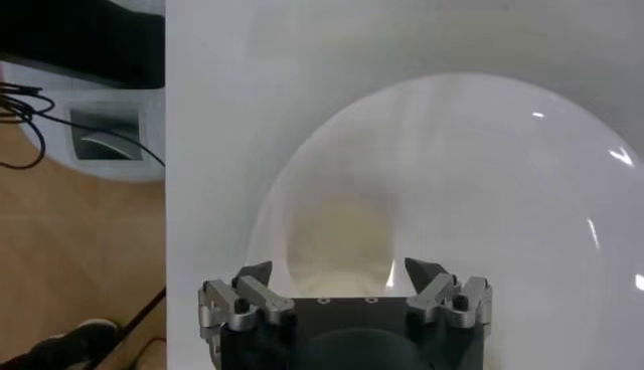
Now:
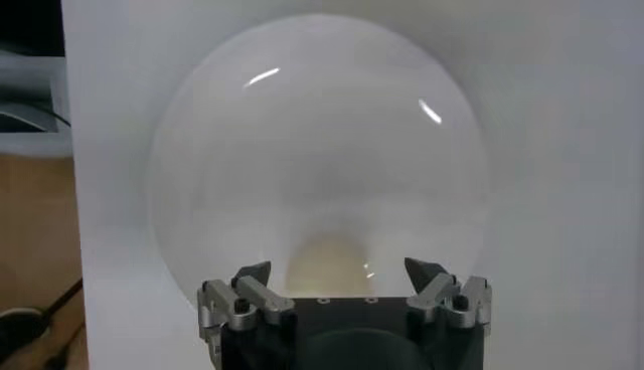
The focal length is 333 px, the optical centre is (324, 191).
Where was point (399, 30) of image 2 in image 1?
[552, 86]
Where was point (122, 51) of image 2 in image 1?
[222, 113]
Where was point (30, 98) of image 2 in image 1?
[121, 127]
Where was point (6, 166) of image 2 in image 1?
[97, 185]
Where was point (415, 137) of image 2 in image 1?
[570, 222]
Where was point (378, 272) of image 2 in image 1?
out of view
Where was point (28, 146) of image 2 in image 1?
[116, 172]
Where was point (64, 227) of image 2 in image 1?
[141, 246]
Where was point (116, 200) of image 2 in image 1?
[206, 277]
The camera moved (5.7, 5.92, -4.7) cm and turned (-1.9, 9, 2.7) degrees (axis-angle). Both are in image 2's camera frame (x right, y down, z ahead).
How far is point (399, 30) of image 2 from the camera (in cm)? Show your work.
Same point in image 1: (552, 86)
Lens distortion: small
With the camera's turn undone = (552, 86) rotated by (1.9, -9, -2.7) degrees = (479, 75)
Disparity in x = 479 - 399 = 80 px
Pixels from centre = 479 - 324 = 155 px
Depth = (focal length * move right - pixels from centre * move ahead) / disparity = (333 * 5.7 - 155 * (-4.7)) / 80 = (1898.1 - (-728.5)) / 80 = 2626.6 / 80 = 32.8 cm
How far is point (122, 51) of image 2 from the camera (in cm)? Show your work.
Same point in image 1: (222, 113)
Lens distortion: small
With the camera's turn undone = (222, 113) rotated by (1.9, -9, -2.7) degrees = (156, 102)
Disparity in y = 102 - 51 = 51 px
Pixels from centre = 102 - 191 = -89 px
Depth = (focal length * move down - pixels from centre * move ahead) / disparity = (333 * 5.92 - (-89) * (-4.7)) / 51 = (1971.36 - 418.3) / 51 = 1553.06 / 51 = 30.5 cm
